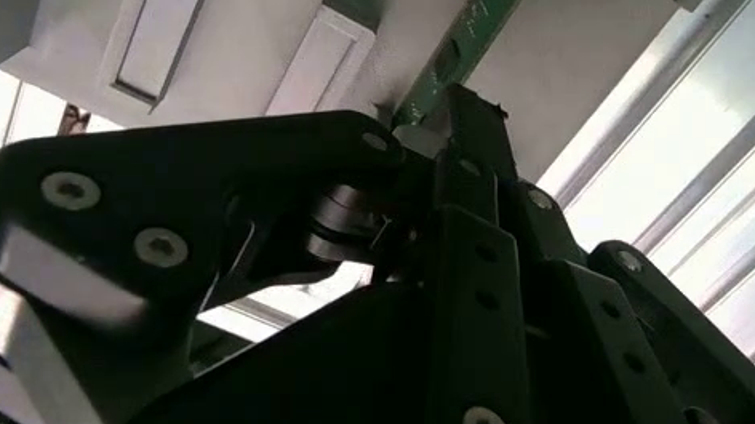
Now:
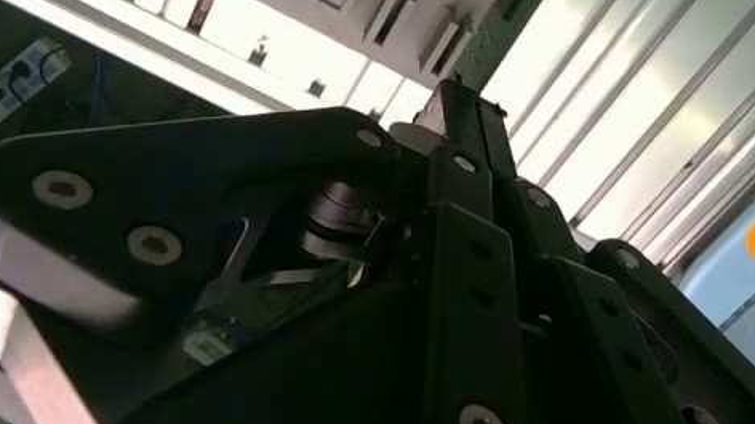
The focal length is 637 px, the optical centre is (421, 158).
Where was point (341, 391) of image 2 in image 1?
on the gripper
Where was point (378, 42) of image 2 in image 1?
hidden
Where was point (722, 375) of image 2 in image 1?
on the gripper
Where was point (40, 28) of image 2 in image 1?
hidden
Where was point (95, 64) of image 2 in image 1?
hidden
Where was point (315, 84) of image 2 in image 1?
hidden
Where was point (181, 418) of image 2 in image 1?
on the gripper
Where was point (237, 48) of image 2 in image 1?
hidden
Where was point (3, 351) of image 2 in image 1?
on the gripper
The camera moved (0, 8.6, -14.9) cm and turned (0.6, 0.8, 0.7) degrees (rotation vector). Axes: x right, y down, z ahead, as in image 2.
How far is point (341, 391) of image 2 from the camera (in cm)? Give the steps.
Same point in image 1: it moves with the camera, so can't triangulate
Depth by eye: about 6.9 cm
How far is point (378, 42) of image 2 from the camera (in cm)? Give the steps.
Same point in image 1: hidden, so can't triangulate
Depth by eye: about 34.8 cm
